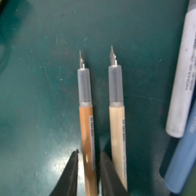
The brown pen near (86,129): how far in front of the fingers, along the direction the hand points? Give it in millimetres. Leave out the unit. 9
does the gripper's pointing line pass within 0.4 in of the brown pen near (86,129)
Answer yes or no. No
